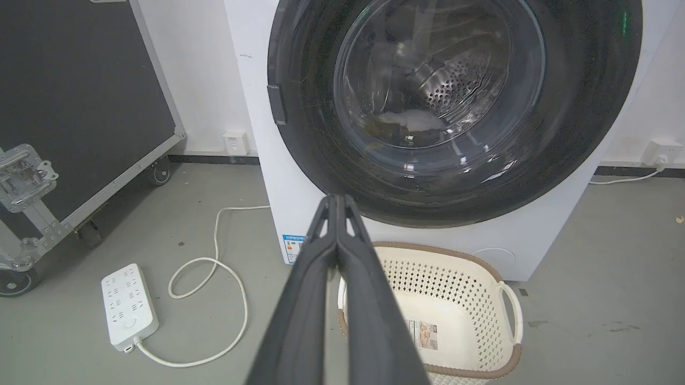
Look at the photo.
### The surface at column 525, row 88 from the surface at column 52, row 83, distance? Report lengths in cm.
approx. 104.9 centimeters

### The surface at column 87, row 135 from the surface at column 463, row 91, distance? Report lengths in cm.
approx. 98.6 centimeters

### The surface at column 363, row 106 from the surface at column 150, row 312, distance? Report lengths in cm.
approx. 67.6 centimeters

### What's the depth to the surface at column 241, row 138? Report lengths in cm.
approx. 111.8 centimeters

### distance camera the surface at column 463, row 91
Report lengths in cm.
approx. 42.6 centimeters

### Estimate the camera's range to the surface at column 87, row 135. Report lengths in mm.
approx. 733 millimeters

